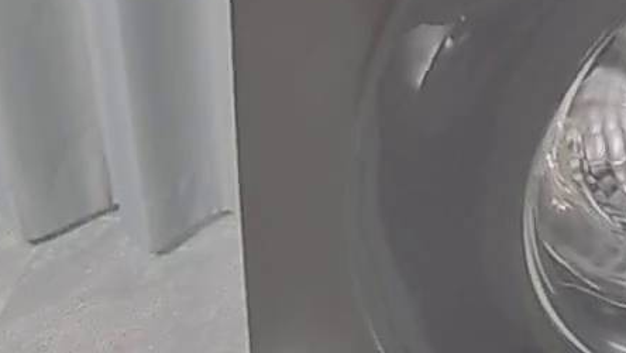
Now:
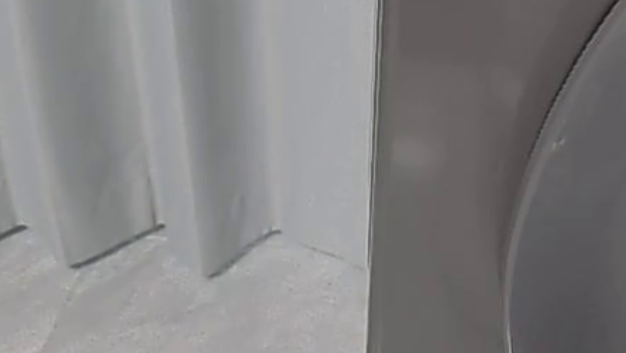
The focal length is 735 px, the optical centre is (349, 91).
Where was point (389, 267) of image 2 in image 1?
[254, 211]
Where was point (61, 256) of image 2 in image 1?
[20, 233]
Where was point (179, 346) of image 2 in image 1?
[127, 318]
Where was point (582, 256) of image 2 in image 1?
[416, 197]
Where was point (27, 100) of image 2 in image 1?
out of view
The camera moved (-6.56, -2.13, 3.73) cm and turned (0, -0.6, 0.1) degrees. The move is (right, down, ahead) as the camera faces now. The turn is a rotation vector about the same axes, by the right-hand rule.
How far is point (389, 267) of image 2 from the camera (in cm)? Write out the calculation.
Same point in image 1: (254, 211)
Lens distortion: small
Corrected for the turn = (254, 211) rotated by (0, 0.6, -0.1) degrees = (262, 211)
Shift in x = 262 - 389 = -127 px
Pixels from centre = 262 - 349 = -87 px
Depth = (focal length · move right - pixels from centre · move ahead) / shift = (735 · (-6.56) - (-87) · 3.73) / (-127) = (-4821.6 - (-324.51)) / (-127) = -4497.09 / (-127) = 35.4 cm
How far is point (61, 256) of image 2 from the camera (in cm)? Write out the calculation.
Same point in image 1: (20, 233)
Lens distortion: too large to triangulate
Estimated depth ≈ 97.2 cm
